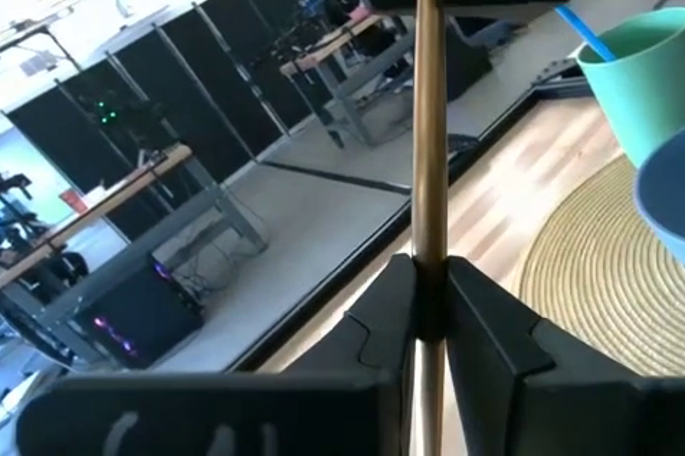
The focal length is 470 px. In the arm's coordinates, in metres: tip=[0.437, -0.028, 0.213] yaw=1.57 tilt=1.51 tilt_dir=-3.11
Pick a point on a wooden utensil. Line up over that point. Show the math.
Wooden utensil: at (429, 124)
Spot straight below the gripper: (436, 282)
Gap right in the picture ≈ 0.014 m
Gap up in the picture ≈ 0.010 m
Picture right, in the arm's axes = (cos(yaw), sin(yaw)) = (cos(1.57), sin(1.57)) = (0.001, 1.000)
Picture up, in the arm's axes = (-sin(yaw), cos(yaw)) = (-1.000, 0.001)
Move = gap right × picture right + gap up × picture up = 0.014 × (0.001, 1.000) + 0.010 × (-1.000, 0.001) = (-0.010, 0.014) m
New position = tip + move = (0.437, -0.028) + (-0.010, 0.014) = (0.427, -0.014) m
Length of the move = √((-0.010)² + 0.014²) = 0.017 m
Lined up before the move (within 0.02 m)? 0.017 < 0.02, so yes
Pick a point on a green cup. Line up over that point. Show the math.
Green cup: at (643, 75)
Spot straight below the gripper: (436, 282)
Gap right in the picture ≈ 0.163 m
Gap up in the picture ≈ 0.261 m
Picture right, in the arm's axes = (cos(yaw), sin(yaw)) = (cos(1.57), sin(1.57)) = (0.001, 1.000)
Picture up, in the arm's axes = (-sin(yaw), cos(yaw)) = (-1.000, 0.001)
Move = gap right × picture right + gap up × picture up = 0.163 × (0.001, 1.000) + 0.261 × (-1.000, 0.001) = (-0.261, 0.163) m
New position = tip + move = (0.437, -0.028) + (-0.261, 0.163) = (0.176, 0.135) m
Length of the move = √((-0.261)² + 0.163²) = 0.308 m
Lined up before the move (within 0.02 m)? 0.308 ≥ 0.02, so no
